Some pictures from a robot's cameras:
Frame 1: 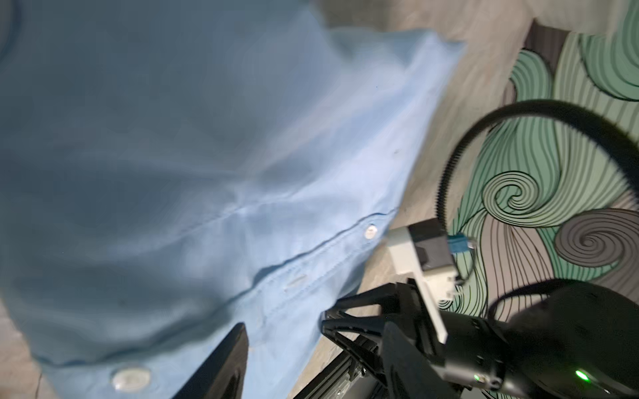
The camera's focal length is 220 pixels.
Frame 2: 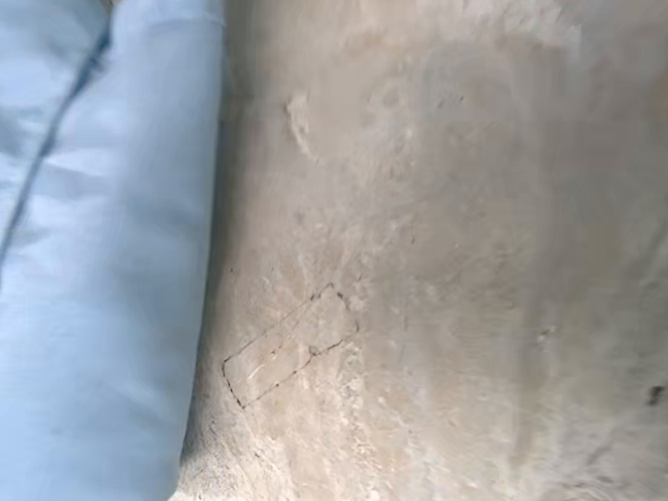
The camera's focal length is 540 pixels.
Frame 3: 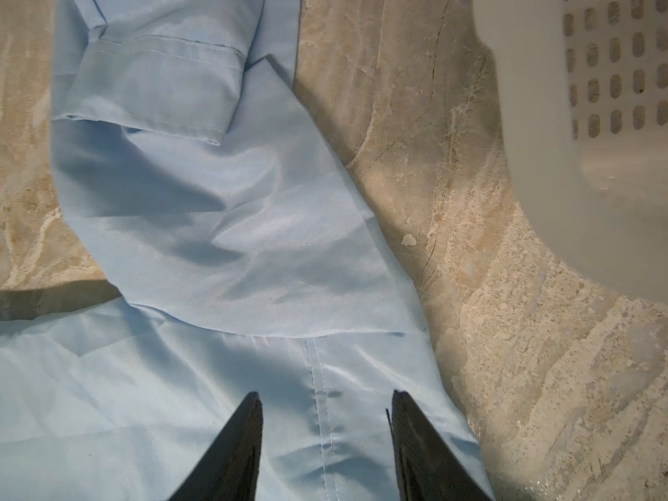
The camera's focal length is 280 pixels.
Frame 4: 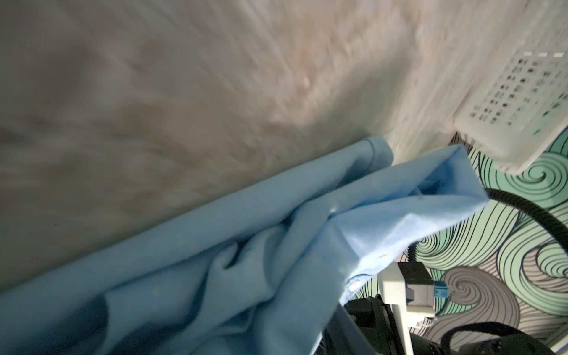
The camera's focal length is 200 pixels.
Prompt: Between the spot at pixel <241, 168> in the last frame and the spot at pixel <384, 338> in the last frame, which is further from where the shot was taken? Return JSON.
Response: {"answer": "spot at pixel <384, 338> in the last frame"}

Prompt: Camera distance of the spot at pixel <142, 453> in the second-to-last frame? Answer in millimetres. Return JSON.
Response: {"answer_mm": 224}

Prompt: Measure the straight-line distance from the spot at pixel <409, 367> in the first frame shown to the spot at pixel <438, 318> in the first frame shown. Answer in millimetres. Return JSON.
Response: {"answer_mm": 145}

